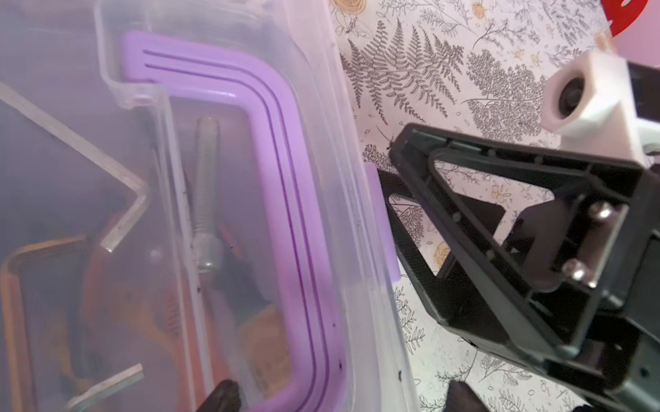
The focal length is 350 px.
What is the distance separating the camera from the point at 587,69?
0.511ft

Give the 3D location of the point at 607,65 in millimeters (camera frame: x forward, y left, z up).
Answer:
(154, -128, 60)

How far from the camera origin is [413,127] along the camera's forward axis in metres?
0.123

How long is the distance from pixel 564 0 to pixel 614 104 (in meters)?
0.453

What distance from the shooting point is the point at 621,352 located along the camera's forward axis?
0.104 meters

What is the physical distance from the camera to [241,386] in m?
0.172

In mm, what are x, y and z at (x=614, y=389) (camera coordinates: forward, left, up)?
(100, -84, -50)

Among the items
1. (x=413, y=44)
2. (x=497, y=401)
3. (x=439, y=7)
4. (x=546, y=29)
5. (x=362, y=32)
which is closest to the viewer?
(x=497, y=401)

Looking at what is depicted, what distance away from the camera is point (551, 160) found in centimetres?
11.7

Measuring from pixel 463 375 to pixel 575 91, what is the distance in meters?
0.211

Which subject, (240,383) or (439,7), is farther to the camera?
(439,7)

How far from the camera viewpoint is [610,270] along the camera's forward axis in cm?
10.2

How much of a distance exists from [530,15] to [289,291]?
0.482m

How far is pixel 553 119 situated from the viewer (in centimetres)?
17.5

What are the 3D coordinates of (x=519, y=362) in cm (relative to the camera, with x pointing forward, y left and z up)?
(13.3, -7.4, -5.7)

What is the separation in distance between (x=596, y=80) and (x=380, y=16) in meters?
0.223

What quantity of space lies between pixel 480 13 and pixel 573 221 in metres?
0.362

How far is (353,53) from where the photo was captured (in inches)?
12.02

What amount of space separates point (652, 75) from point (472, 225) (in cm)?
12.7

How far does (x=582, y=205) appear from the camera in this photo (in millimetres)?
115

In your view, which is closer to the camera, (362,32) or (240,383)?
(240,383)

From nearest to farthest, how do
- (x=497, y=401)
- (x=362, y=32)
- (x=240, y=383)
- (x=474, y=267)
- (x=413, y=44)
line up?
(x=474, y=267), (x=240, y=383), (x=497, y=401), (x=362, y=32), (x=413, y=44)

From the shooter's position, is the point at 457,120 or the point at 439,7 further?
the point at 439,7
